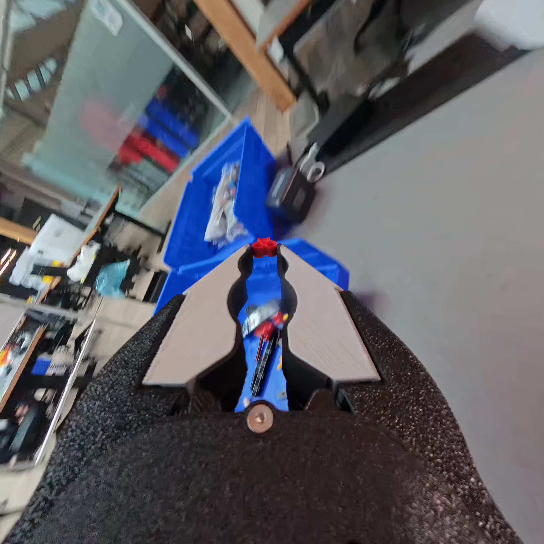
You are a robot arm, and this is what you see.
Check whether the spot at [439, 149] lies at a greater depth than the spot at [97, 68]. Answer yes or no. No
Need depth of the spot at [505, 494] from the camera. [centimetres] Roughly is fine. 15 cm
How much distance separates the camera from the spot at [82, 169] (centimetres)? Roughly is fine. 447 cm
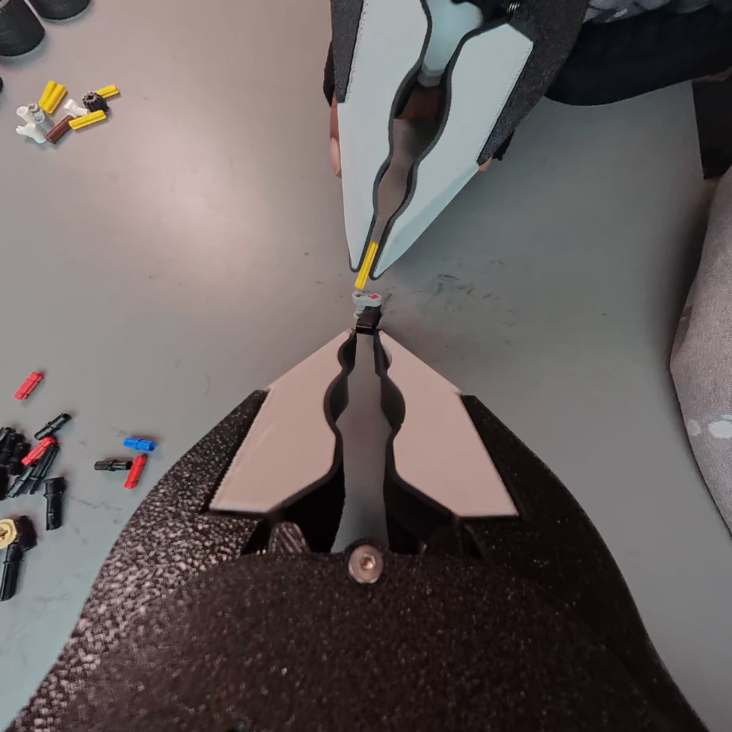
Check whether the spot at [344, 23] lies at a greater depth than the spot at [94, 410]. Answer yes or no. No
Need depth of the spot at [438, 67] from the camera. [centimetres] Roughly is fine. 14 cm
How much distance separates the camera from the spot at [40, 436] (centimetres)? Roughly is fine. 16 cm
